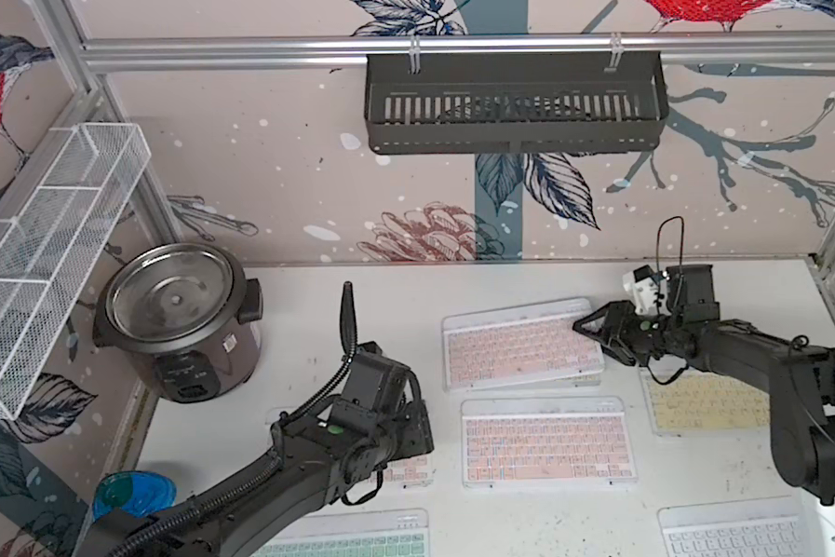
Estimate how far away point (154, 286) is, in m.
0.993
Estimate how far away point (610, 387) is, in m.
1.064
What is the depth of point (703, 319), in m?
0.912
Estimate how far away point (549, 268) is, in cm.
126.0
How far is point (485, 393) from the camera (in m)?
1.061
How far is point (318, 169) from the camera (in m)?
1.133
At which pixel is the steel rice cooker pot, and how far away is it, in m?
(191, 329), 0.917 m
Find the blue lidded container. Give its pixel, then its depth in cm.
(141, 491), 84.8 cm
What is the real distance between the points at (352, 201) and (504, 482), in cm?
55.7
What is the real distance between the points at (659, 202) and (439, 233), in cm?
39.3
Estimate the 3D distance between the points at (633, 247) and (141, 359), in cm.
84.6
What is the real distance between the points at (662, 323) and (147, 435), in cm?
77.8
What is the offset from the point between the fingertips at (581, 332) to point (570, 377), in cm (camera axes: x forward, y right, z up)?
-1.4, -2.0, -7.0
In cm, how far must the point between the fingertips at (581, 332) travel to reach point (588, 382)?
7.9
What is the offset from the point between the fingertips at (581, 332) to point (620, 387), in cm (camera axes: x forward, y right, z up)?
-1.0, 6.0, -8.6
